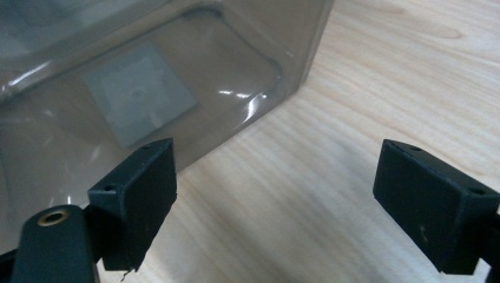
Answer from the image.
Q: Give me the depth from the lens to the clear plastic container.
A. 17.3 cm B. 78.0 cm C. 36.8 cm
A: A
